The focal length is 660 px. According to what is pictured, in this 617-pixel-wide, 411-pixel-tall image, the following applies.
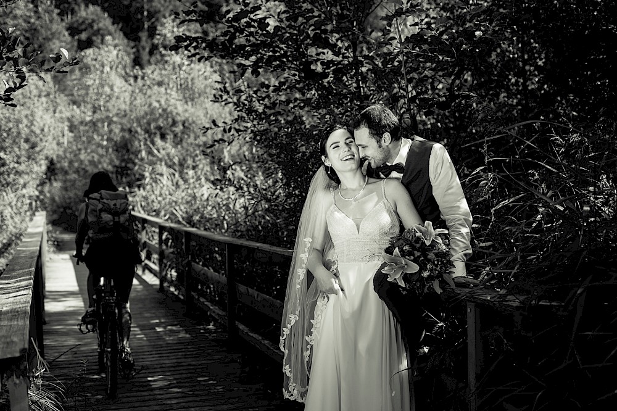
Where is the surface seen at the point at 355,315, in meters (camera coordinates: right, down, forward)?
(0.24, 0.56, 3.41)

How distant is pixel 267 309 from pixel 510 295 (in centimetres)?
309

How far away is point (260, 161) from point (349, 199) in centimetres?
230

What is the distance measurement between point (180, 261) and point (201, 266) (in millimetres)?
916

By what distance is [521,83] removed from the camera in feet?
17.7

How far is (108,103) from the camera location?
2225 cm

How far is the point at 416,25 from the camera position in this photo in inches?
163

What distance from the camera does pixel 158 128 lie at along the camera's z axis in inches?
773

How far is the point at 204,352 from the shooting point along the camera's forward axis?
6273 mm

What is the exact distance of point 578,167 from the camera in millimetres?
2770

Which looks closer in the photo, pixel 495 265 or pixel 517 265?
pixel 517 265

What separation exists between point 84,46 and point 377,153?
37567 millimetres

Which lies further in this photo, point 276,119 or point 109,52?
point 109,52

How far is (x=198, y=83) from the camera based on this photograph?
1925cm

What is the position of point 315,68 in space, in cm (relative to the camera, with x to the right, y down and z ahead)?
(6, -123, 594)

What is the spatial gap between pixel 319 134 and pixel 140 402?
2.37 meters

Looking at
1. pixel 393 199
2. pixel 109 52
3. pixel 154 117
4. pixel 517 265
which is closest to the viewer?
pixel 517 265

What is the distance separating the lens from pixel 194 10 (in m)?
4.78

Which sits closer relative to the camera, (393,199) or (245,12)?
(393,199)

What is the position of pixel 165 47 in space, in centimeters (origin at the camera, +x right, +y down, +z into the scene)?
(-634, -696, 2928)

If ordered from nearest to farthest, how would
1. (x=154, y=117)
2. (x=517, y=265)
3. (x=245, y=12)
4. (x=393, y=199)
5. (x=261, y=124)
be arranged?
(x=517, y=265)
(x=393, y=199)
(x=245, y=12)
(x=261, y=124)
(x=154, y=117)

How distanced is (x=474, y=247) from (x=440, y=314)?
1.25ft

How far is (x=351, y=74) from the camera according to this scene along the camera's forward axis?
15.9 feet
